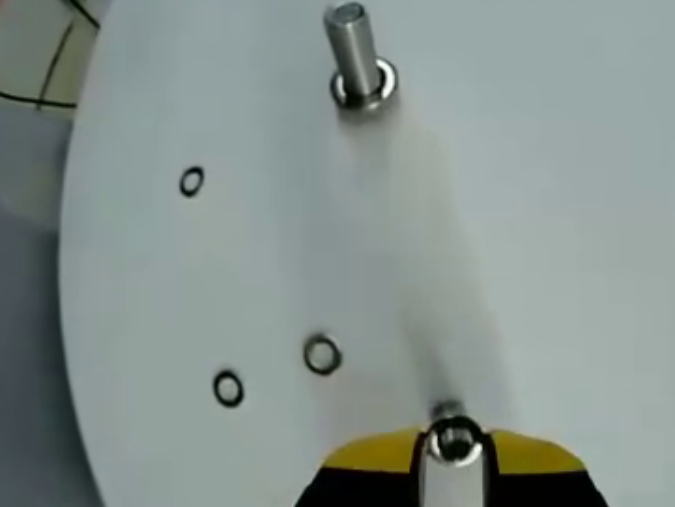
From the camera's viewpoint, the closer of the spot at pixel [537, 448] and the spot at pixel [442, 272] is the spot at pixel [537, 448].
The spot at pixel [655, 403] sits 0.132m from the camera.
The distance separating the spot at pixel [603, 292] and the spot at pixel [537, 448] is roughly 0.106m.
Taking depth into account, the spot at pixel [457, 337] and the spot at pixel [531, 6] are 0.214m apart.
The spot at pixel [531, 6] and the spot at pixel [457, 337] differ in depth, and the closer of them is the spot at pixel [457, 337].
In this image, the depth of the spot at pixel [603, 292] is roughly 0.152m.
Judging by eye, the spot at pixel [423, 277] is 0.176m from the camera.
